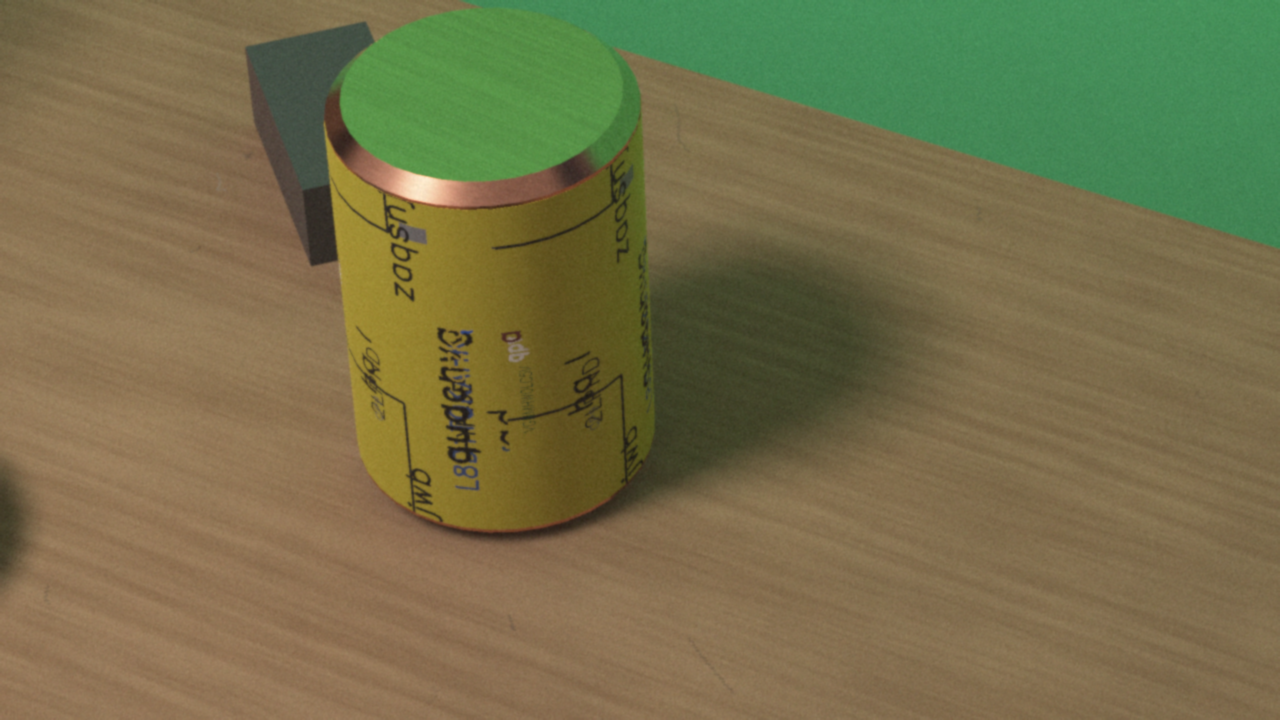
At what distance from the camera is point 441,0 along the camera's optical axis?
1194 mm

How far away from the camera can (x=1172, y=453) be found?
3.420ft

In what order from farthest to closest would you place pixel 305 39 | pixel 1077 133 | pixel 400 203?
1. pixel 1077 133
2. pixel 305 39
3. pixel 400 203

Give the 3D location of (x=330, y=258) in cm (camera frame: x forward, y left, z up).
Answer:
(110.8, 8.1, 2.7)

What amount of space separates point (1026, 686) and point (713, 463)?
107 millimetres

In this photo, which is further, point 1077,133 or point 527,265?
point 1077,133

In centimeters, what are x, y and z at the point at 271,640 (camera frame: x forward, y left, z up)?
(100.4, 8.8, -6.7)

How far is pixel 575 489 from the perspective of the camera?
3.348 ft

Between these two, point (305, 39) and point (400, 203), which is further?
point (305, 39)

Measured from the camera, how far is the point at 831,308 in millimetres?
1088

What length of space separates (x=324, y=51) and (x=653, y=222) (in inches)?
4.00

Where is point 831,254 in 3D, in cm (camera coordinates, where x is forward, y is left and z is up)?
(110.4, -5.0, 2.8)

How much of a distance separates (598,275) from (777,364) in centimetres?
10.2

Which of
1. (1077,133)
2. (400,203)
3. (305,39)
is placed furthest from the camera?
(1077,133)

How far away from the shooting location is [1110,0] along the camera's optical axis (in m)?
1.20

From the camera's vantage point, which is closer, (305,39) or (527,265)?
(527,265)

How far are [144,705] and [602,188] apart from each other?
0.534 feet

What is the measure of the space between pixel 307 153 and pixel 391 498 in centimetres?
11.4

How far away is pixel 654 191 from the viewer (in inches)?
44.34

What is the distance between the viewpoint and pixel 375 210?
0.97m

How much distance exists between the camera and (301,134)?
110.8cm

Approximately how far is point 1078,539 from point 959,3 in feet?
0.83

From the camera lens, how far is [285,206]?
3.696ft
